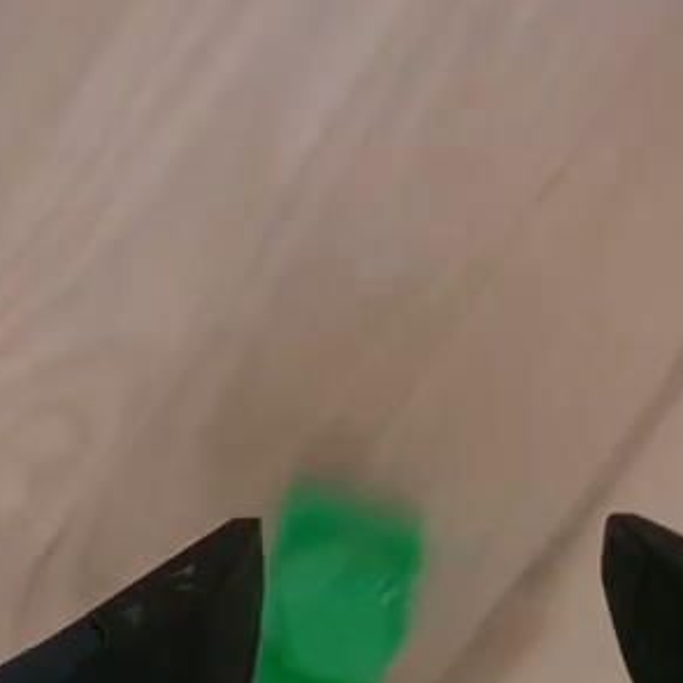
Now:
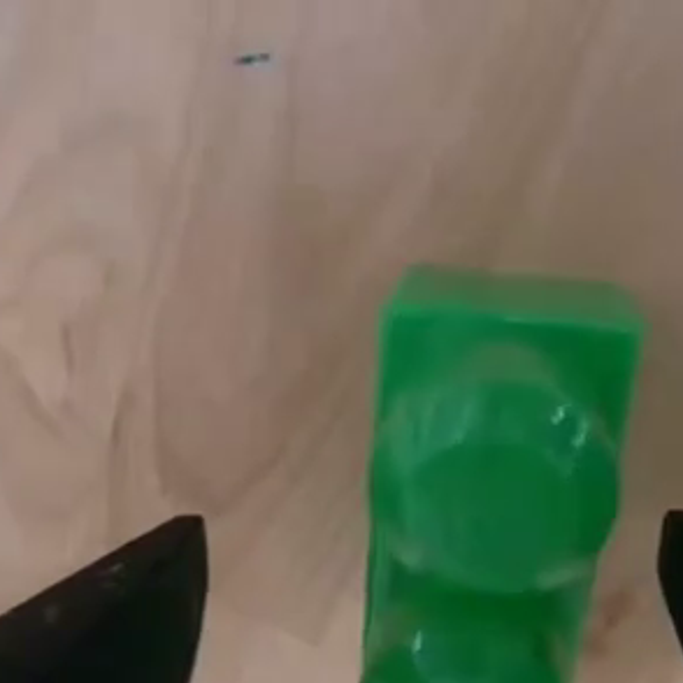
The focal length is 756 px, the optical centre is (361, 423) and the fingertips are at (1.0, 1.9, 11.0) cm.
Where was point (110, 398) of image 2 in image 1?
[55, 520]
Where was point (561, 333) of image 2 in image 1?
[384, 538]
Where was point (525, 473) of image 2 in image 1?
[356, 612]
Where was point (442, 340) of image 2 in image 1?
[317, 530]
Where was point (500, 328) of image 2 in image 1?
[352, 529]
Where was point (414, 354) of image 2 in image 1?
[300, 536]
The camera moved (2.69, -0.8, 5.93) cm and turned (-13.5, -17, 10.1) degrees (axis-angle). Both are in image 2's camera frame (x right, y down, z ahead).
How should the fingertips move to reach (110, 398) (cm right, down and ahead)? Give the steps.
In image 1: (55, 520)
Lens distortion: small
Without the rotation = (55, 520) rotated by (13.5, 17, -10.1) degrees = (300, 370)
Parallax in x = 300 - 110 = 190 px
Pixels from centre = 300 - 361 = -61 px
Depth = (focal length * move right - pixels from centre * move ahead) / parallax = (756 * 2.69 - (-61) * 5.93) / 190 = (2033.64 - (-361.73)) / 190 = 2395.37 / 190 = 12.6 cm
Right of the camera = (x - centre x) * depth / focal length = (110 - 361) * 12.6 / 756 = -4.2 cm
Down from the camera = (y - centre y) * depth / focal length = (398 - 423) * 12.6 / 756 = -0.4 cm
From the fingertips = (right, down, depth) - fingertips = (-4.2, -0.4, 12.6) - (1.0, 1.9, 11.0) = (-5.2, -2.3, 1.6) cm
Would closing now pinch that exact spot? no
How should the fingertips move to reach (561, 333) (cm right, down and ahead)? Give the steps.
In image 1: (384, 538)
Lens distortion: small
Without the rotation = (384, 538) rotated by (13.5, 17, -10.1) degrees = (621, 333)
Parallax in x = 621 - 561 = 60 px
Pixels from centre = 621 - 361 = 260 px
Depth = (focal length * move right - pixels from centre * move ahead) / parallax = (756 * 2.69 - 260 * 5.93) / 60 = (2033.64 - 1541.8) / 60 = 491.84 / 60 = 8.2 cm
Right of the camera = (x - centre x) * depth / focal length = (561 - 361) * 8.2 / 756 = 2.2 cm
Down from the camera = (y - centre y) * depth / focal length = (333 - 423) * 8.2 / 756 = -1.0 cm
From the fingertips = (right, down, depth) - fingertips = (2.2, -1.0, 8.2) - (1.0, 1.9, 11.0) = (1.2, -2.9, -2.8) cm
Would closing now pinch that exact spot? no
